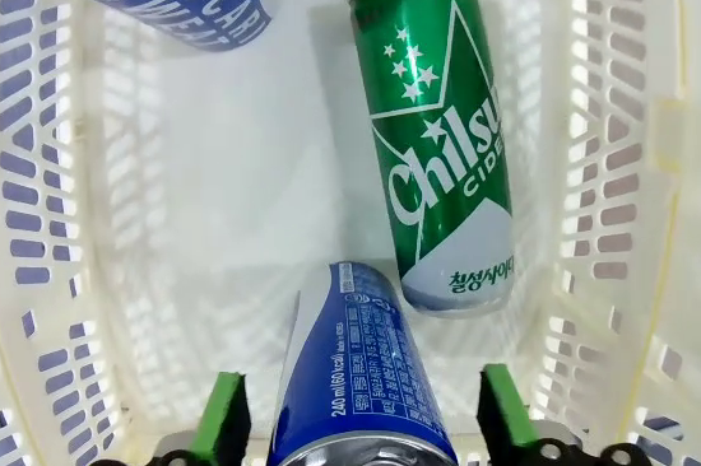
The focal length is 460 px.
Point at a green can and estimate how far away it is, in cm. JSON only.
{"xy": [444, 148], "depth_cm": 14.7}
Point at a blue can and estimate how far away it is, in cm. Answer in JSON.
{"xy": [354, 420], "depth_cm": 10.3}
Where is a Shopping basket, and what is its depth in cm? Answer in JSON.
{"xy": [608, 236], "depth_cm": 16.8}
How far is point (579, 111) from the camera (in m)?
0.186
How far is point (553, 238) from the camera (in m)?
0.217
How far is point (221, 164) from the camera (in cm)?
20.5
